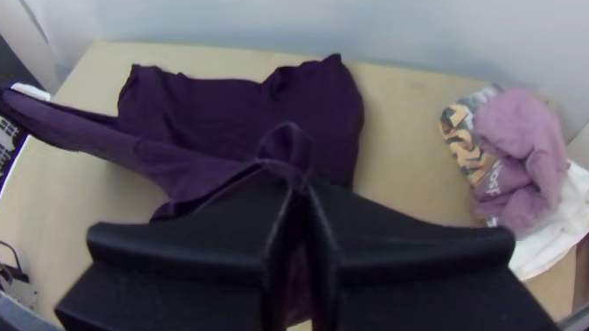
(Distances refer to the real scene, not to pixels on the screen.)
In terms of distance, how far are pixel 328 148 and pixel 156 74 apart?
15.37 inches

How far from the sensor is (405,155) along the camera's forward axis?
1.441ft

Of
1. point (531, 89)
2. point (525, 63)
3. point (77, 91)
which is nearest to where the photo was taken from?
point (525, 63)

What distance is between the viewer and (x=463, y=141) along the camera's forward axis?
0.41 m

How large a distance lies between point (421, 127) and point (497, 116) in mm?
140

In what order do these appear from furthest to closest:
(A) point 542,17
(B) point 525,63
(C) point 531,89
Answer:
(C) point 531,89 → (B) point 525,63 → (A) point 542,17

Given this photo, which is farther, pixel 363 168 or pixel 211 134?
pixel 211 134

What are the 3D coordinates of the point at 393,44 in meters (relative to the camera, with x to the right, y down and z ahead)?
(0.196, -0.231, 0.532)

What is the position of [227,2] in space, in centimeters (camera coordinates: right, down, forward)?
(-13.9, -32.2, 52.8)

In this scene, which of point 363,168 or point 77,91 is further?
point 77,91

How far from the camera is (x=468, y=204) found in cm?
38.9

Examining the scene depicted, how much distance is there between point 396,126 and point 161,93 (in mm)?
442

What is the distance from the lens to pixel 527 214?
0.903 feet

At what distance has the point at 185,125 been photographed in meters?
0.51

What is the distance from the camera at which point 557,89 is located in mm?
492

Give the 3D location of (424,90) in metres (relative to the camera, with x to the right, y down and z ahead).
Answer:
(0.231, -0.126, 0.485)

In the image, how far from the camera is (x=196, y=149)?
0.48m

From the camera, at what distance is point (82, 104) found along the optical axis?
595 millimetres

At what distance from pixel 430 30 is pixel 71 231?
30.87 inches

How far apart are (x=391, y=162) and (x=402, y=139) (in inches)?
1.82

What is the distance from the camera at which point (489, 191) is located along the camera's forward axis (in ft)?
1.08

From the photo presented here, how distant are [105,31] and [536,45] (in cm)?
108.5
